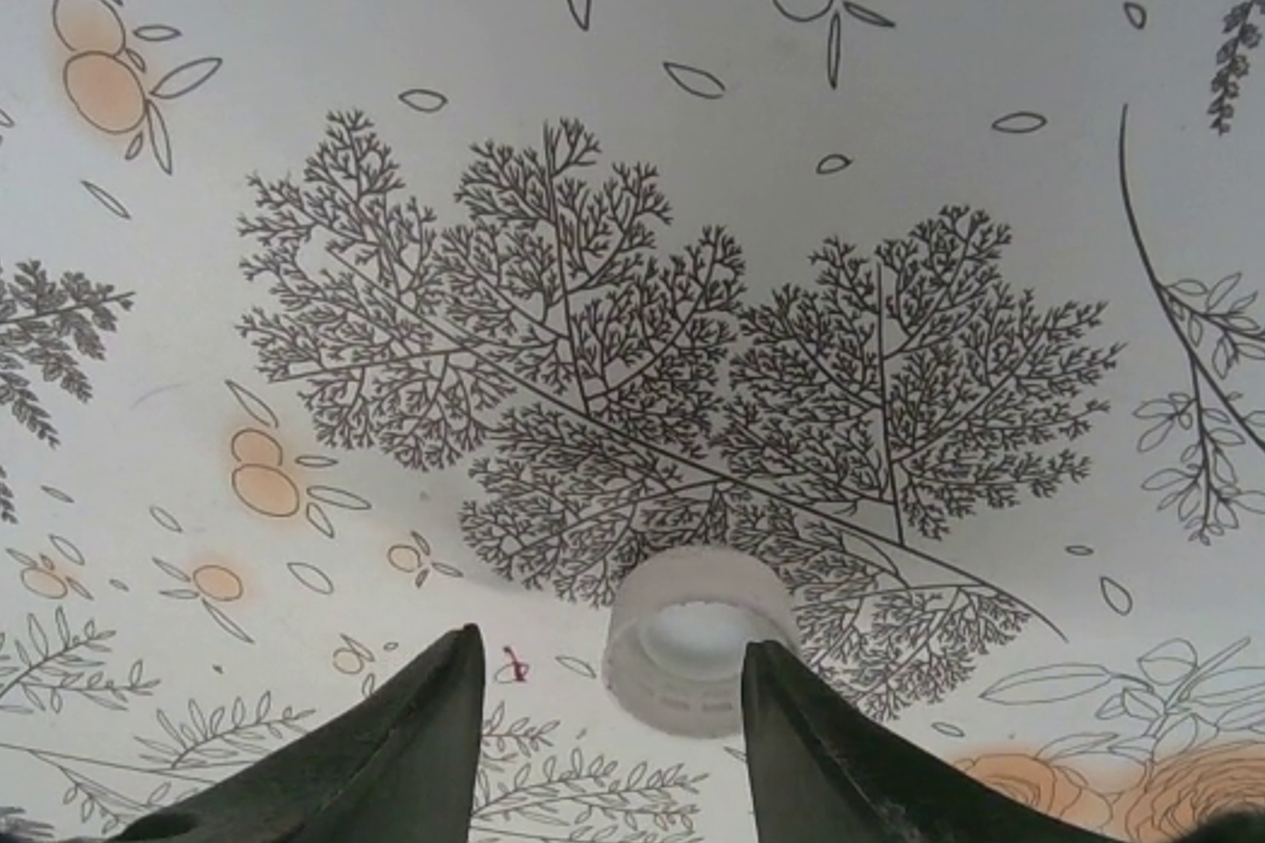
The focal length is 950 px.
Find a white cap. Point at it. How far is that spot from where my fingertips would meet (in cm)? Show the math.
Where the fingertips would meet: pixel (611, 655), depth ≈ 14.9 cm
White cap: pixel (691, 609), depth ≈ 14.9 cm
Forward = object depth − fingertip depth = 14.9 − 14.9 = 0.0 cm
Right of the fingertips ≈ 1.2 cm
Down from the fingertips ≈ -0.7 cm
Total distance = √(forward² + right² + down²) = √(0.0² + 1.2² + (-0.7)²) = 1.4 cm
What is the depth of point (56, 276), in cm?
13.4
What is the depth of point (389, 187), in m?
0.12
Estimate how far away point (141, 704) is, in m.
0.19
